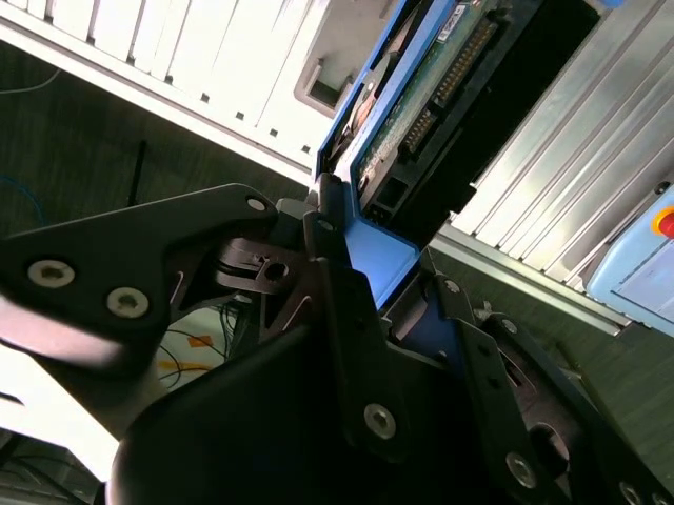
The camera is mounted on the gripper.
depth from camera for the point at (45, 395) The depth at the point at (45, 395) is 67 millimetres.
Work out how far the point at (179, 67) is from the camera's viewpoint. The point at (179, 67) sits 425 millimetres from the camera.
Which of the disk at pixel (421, 94) and the point at (650, 239) is at the greater distance from the camera? Between the disk at pixel (421, 94) and the point at (650, 239), the one lying at greater depth is the point at (650, 239).
What distance is the point at (668, 297) from the camera at? The point at (668, 297) lies at roughly 542 millimetres from the camera.
